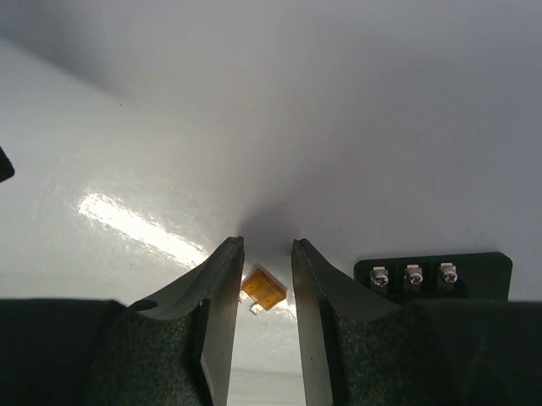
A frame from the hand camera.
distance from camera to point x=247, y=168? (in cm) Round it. about 14 cm
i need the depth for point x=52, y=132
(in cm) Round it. about 14 cm
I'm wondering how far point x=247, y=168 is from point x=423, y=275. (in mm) about 92 mm
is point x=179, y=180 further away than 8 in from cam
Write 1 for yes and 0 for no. 0
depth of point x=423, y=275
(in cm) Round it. about 15 cm
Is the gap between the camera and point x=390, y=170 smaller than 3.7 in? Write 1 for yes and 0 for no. 0
